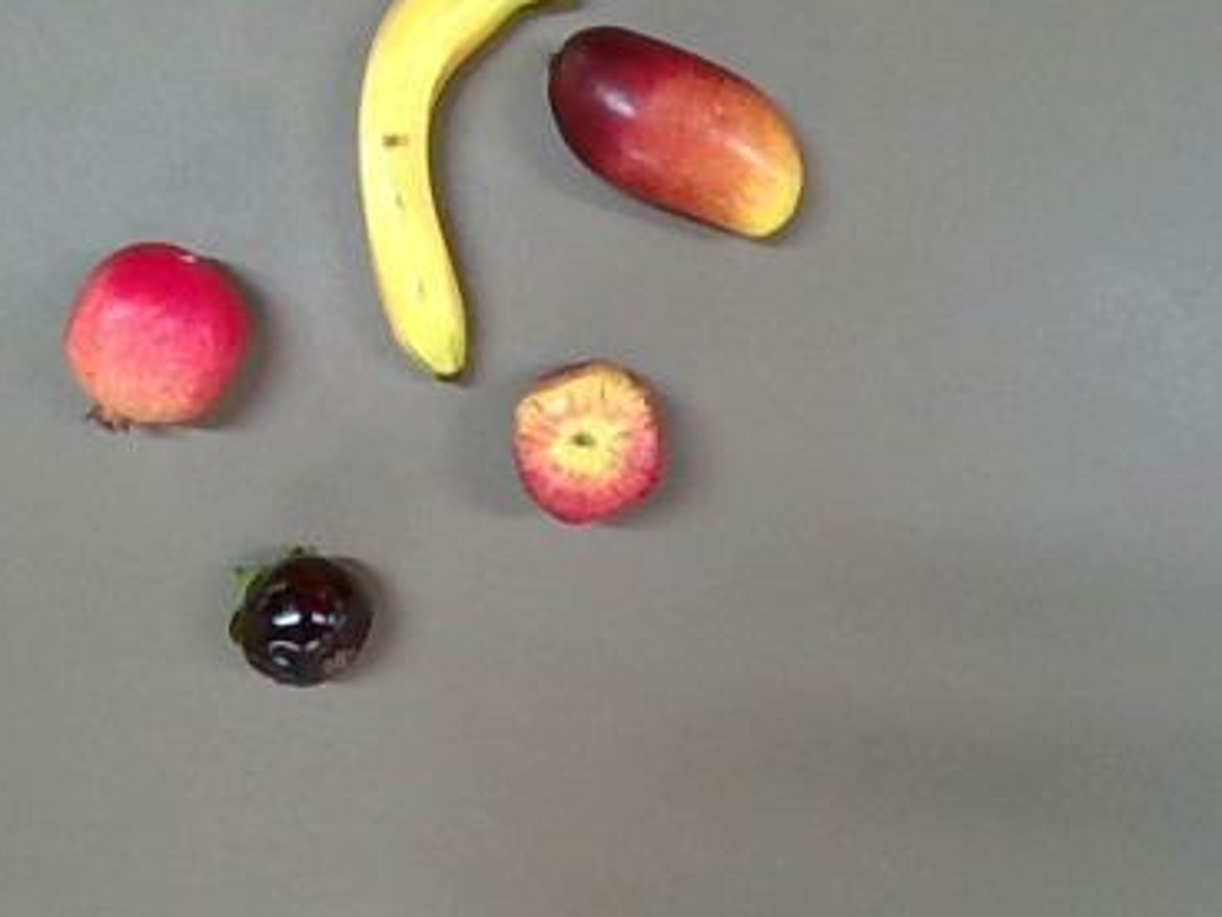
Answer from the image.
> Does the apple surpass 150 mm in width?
no
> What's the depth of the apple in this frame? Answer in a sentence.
Measured from the camera, the apple is 551 mm away.
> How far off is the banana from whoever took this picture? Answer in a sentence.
Seen from the camera, the banana lies at a depth of 565 mm.
